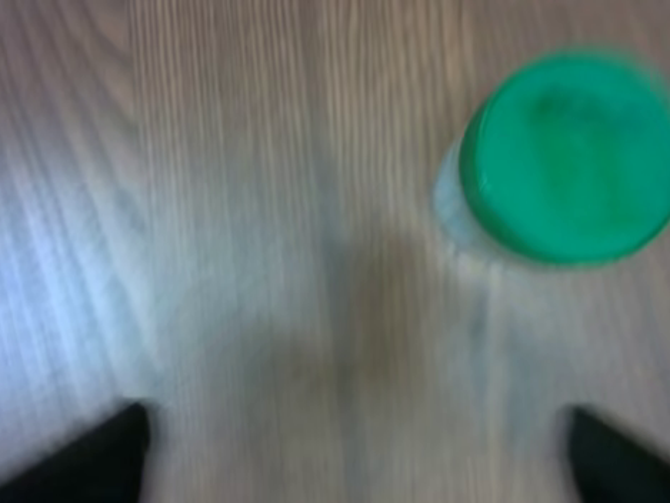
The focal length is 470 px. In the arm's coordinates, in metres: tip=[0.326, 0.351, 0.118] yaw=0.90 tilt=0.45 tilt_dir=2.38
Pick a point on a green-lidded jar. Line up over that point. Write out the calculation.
Green-lidded jar: at (565, 179)
Spot straight below the gripper: (358, 334)
Offset right in the image ≈ 0.059 m
Offset up in the image ≈ 0.059 m
Image right, in the arm's axes = (cos(yaw), sin(yaw)) = (cos(0.90), sin(0.90)) = (0.622, 0.783)
Image up, in the arm's axes = (-sin(yaw), cos(yaw)) = (-0.783, 0.622)
Move = offset right × image right + offset up × image up = 0.059 × (0.622, 0.783) + 0.059 × (-0.783, 0.622) = (-0.009, 0.083) m
New position = tip + move = (0.326, 0.351) + (-0.009, 0.083) = (0.317, 0.434) m
Length of the move = √((-0.009)² + 0.083²) = 0.083 m
Already lined up (within 0.02 m)? 0.083 ≥ 0.02, so no
